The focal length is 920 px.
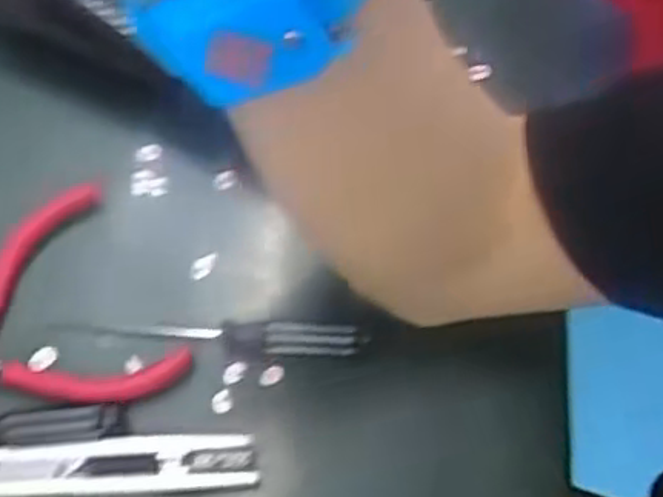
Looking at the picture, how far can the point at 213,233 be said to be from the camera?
1.239 ft

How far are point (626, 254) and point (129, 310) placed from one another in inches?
7.33

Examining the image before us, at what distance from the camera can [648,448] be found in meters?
0.54

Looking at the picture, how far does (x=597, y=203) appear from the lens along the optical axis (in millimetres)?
318

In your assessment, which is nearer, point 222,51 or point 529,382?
point 222,51

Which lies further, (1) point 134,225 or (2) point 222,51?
(1) point 134,225

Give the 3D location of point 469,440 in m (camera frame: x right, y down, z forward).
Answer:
(0.055, 0.077, 0.373)

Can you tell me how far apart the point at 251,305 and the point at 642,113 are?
0.16 m

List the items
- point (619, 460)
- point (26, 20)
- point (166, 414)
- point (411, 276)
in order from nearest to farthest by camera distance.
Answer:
1. point (411, 276)
2. point (166, 414)
3. point (26, 20)
4. point (619, 460)

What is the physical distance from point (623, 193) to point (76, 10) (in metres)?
0.23

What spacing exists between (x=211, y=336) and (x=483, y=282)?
0.358 feet

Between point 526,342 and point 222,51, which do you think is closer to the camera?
point 222,51

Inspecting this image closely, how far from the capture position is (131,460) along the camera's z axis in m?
0.33

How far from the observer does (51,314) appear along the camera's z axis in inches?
14.12

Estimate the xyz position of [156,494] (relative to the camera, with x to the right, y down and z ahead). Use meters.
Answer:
(-0.063, 0.089, 0.328)

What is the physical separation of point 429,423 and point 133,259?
13.7 cm

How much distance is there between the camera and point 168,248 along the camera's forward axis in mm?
374

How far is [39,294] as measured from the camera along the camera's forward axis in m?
0.36

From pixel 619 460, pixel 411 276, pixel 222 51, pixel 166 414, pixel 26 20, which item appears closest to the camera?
pixel 222 51

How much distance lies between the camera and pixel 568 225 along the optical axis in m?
0.32

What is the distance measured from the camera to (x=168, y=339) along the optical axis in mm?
355

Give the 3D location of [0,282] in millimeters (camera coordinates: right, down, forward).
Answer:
(-133, 14, 365)

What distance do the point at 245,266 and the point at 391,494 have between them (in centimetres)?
10.8
